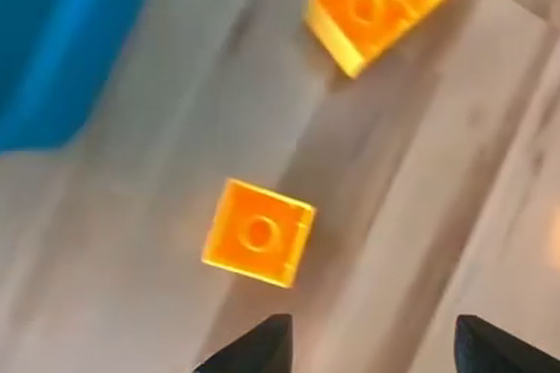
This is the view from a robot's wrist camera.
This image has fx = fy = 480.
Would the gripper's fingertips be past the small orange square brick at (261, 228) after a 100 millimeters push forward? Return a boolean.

true

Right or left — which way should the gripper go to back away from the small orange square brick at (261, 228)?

right

